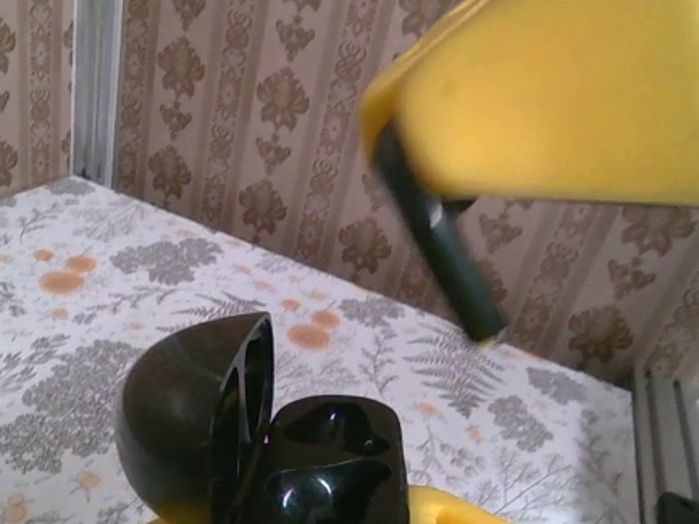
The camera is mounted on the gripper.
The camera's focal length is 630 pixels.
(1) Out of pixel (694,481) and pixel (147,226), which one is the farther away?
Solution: pixel (147,226)
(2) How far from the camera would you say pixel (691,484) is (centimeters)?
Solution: about 53.5 centimetres
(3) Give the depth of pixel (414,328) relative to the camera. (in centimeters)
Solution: about 65.7 centimetres
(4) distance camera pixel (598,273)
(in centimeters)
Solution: about 68.0 centimetres
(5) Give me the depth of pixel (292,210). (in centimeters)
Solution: about 78.4 centimetres
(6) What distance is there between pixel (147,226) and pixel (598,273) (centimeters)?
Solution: about 50.0 centimetres
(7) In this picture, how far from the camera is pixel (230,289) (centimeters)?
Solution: about 64.0 centimetres
